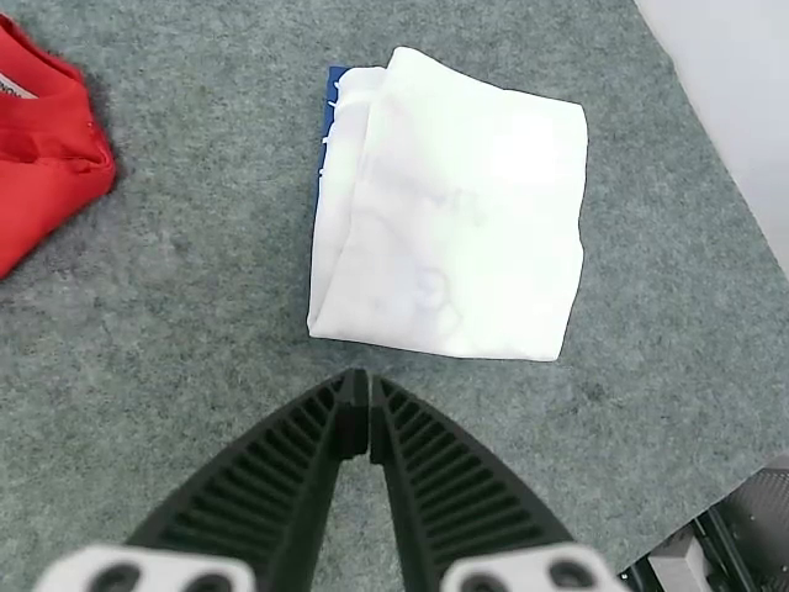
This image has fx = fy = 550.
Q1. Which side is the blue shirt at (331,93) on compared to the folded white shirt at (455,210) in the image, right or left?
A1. left

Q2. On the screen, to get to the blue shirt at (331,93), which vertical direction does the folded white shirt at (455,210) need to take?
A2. up

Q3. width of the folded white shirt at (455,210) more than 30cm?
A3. nope

